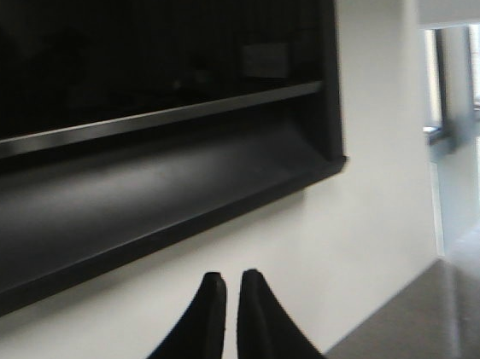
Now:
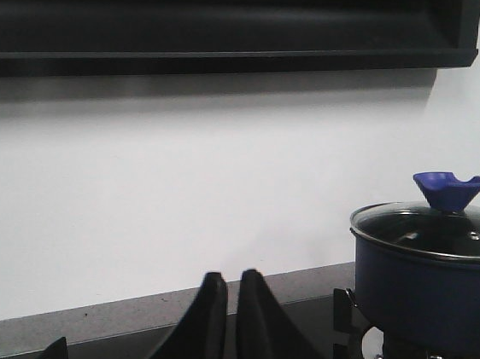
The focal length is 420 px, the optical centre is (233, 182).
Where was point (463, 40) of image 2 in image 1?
[334, 151]
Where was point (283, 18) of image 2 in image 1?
[153, 175]
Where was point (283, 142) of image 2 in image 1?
[174, 303]
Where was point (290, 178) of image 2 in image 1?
hidden
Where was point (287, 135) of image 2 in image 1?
[177, 292]
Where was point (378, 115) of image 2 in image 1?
[265, 232]
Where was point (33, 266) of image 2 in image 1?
out of view
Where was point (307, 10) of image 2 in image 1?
[179, 156]
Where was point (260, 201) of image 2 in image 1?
out of view
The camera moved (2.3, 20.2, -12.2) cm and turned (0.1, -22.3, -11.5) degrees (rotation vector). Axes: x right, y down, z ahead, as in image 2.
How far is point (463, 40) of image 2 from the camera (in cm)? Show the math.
In image 1: (334, 151)
Lens distortion: small
Without the rotation = (334, 151) rotated by (-0.1, 22.3, 11.5) degrees = (540, 189)
Parallax in y = 189 − 40 = 149 px
Pixels from centre = 189 − 182 = 7 px
Depth = (focal length × move down − pixels from centre × move ahead) / parallax = (420 × 20.2 − 7 × (-12.2)) / 149 = (8484 − (-85.4)) / 149 = 8569.4 / 149 = 57.5 cm
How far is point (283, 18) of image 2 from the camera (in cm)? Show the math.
In image 1: (153, 175)
Lens distortion: small
Without the rotation = (153, 175) rotated by (-0.1, 22.3, 11.5) degrees = (320, 176)
Parallax in y = 176 − 18 = 158 px
Pixels from centre = 176 − 182 = -6 px
Depth = (focal length × move down − pixels from centre × move ahead) / parallax = (420 × 20.2 − (-6) × (-12.2)) / 158 = (8484 − 73.2) / 158 = 8410.8 / 158 = 53.2 cm
